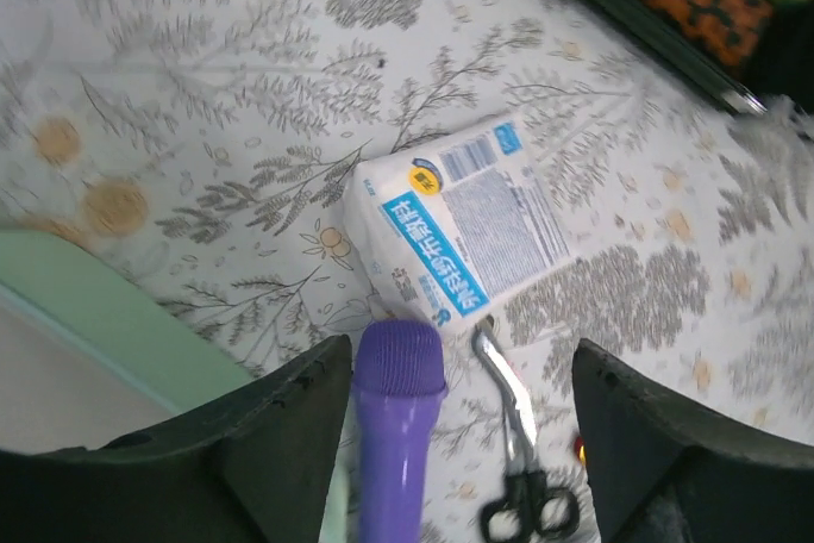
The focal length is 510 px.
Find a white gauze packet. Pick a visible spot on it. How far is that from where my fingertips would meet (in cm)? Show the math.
Where the fingertips would meet: at (457, 345), depth: about 14.9 cm
White gauze packet: at (457, 233), depth: about 26.4 cm
Ahead = object depth - fingertip depth = 26.4 - 14.9 = 11.5 cm
Right of the fingertips: about -0.2 cm
Down from the fingertips: about -4.3 cm
Distance = sqrt(ahead^2 + right^2 + down^2) = sqrt(11.5^2 + (-0.2)^2 + (-4.3)^2) = 12.3 cm
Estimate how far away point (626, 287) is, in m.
0.307
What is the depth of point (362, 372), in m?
0.244
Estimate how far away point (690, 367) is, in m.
0.321
